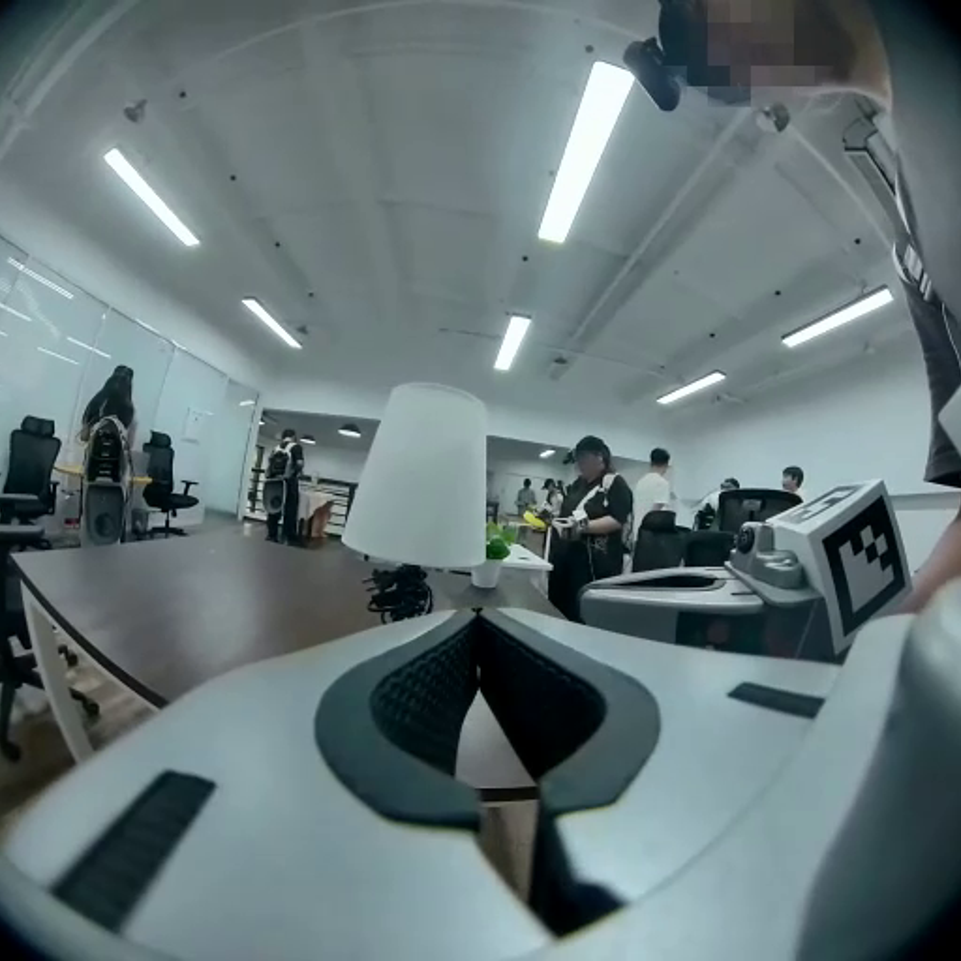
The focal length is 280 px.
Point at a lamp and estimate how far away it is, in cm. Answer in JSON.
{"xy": [421, 475], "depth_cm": 27.6}
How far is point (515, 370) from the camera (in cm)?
493.3
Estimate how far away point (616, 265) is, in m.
2.39
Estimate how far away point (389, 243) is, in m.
2.57
